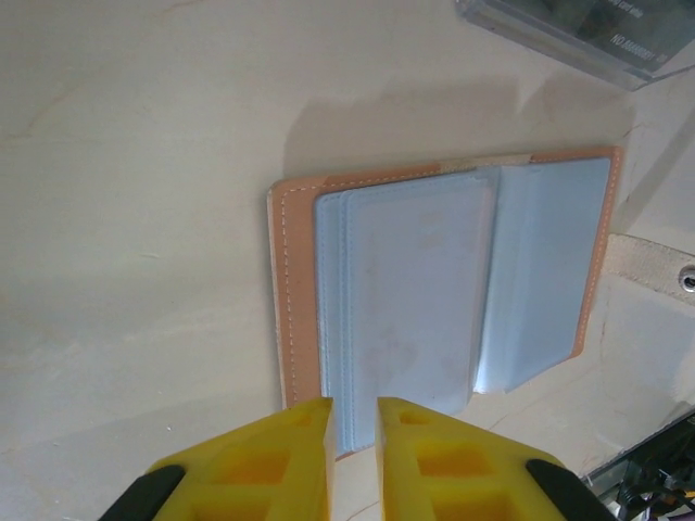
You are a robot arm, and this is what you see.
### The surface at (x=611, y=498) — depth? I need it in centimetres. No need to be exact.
34 cm.

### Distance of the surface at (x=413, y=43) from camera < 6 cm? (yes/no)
No.

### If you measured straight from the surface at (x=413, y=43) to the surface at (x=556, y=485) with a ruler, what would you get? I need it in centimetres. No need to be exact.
12 cm.

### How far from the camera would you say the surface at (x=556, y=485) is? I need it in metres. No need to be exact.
0.06 m.

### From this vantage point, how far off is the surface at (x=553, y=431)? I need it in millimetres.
249 mm.

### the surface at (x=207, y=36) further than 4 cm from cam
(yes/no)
Yes.

